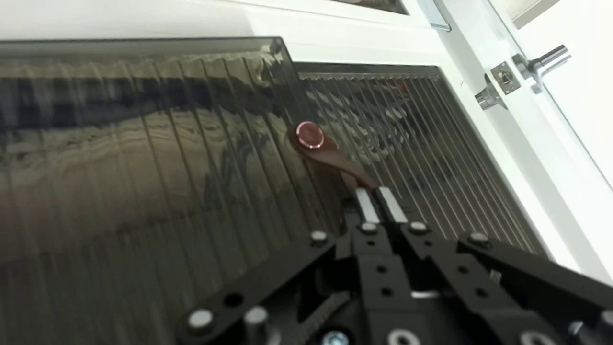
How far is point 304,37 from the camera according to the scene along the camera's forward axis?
0.876ft

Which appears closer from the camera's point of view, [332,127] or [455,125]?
[332,127]

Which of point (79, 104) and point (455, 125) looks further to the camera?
point (455, 125)

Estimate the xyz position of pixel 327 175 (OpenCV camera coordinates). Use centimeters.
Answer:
(1.2, 0.2, 20.7)

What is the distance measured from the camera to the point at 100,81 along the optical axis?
167 mm

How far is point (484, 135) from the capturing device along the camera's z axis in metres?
0.318

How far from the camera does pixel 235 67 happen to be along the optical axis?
0.705 feet

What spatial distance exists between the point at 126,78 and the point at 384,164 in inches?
6.80

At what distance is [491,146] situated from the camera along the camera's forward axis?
31.4 cm

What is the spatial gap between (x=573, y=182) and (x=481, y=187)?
1.373ft

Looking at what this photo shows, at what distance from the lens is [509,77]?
0.658m

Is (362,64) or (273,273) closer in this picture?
(273,273)

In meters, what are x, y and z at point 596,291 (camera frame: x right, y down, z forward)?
(0.080, 0.033, 0.097)

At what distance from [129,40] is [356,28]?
0.627 ft

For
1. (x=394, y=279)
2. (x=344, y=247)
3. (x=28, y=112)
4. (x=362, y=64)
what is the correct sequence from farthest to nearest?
(x=362, y=64) → (x=28, y=112) → (x=344, y=247) → (x=394, y=279)

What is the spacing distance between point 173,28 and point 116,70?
0.048 m

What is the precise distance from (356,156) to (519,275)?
0.148m

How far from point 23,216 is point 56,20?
0.335 ft

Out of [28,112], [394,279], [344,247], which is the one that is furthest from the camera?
[28,112]

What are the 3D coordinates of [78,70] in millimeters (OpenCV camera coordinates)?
(-106, -48, 165)

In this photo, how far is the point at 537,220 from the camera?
0.293m

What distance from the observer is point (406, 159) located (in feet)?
0.894

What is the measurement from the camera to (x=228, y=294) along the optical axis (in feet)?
0.306
